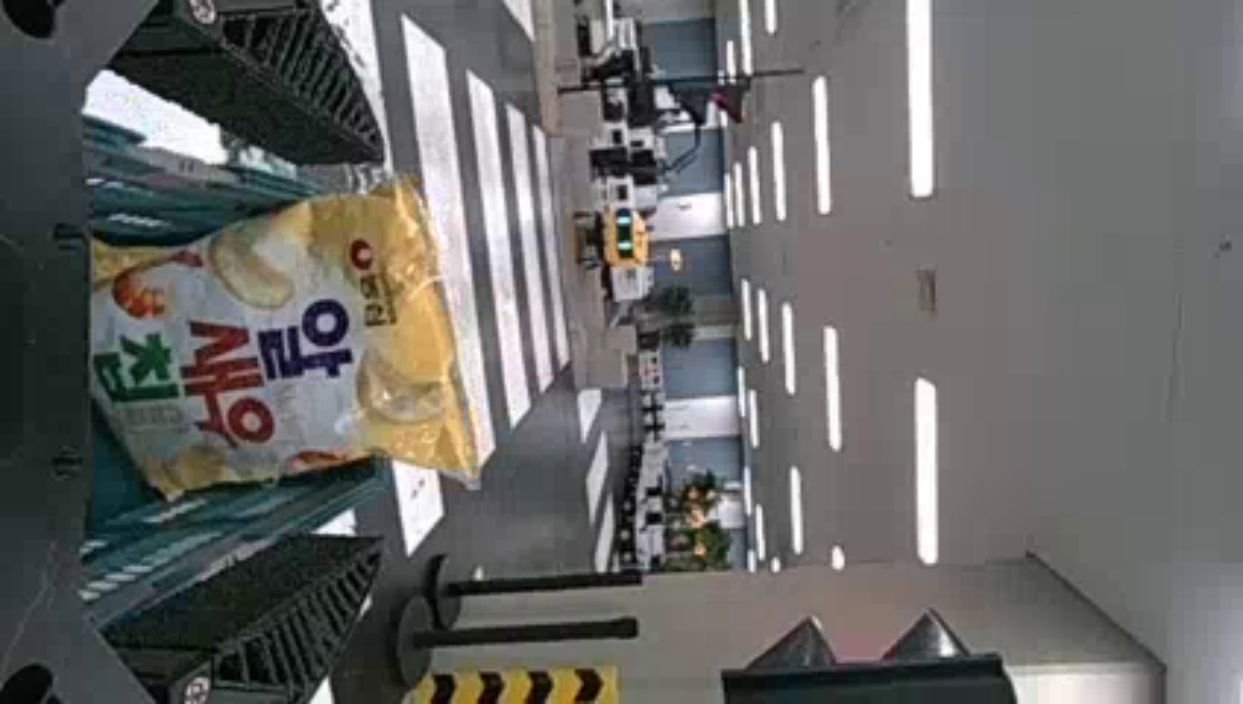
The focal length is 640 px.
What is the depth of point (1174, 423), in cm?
204.4
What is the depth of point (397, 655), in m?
2.299
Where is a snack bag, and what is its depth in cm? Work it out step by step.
Position in the image: (274, 362)
Opposite edges: (246, 221), (294, 472)
Apparent span = sqrt((294 - 246)^2 + (472 - 221)^2) = 256 px
Physical span: about 15.2 cm
Distance = focal length * physical span / apparent span = 640 * 15.2 / 256 = 38.0 cm
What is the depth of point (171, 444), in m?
0.378
